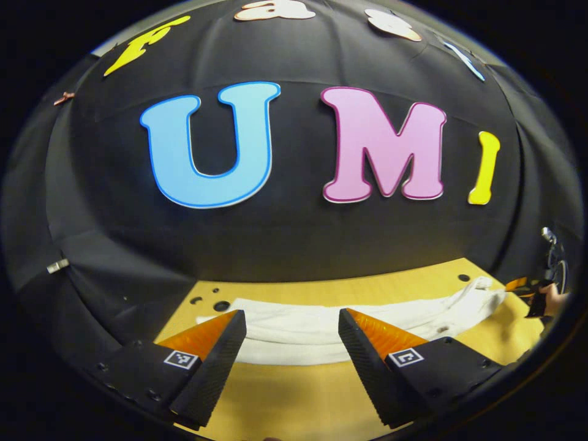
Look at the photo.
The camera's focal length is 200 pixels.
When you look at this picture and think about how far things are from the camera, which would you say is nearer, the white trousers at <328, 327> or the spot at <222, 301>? The white trousers at <328, 327>.
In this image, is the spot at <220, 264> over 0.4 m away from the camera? Yes.
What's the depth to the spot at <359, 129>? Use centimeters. 37.2 cm.
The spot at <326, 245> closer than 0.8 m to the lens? Yes.
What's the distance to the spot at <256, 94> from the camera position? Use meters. 0.338 m.
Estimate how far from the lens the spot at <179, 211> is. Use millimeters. 444 mm.
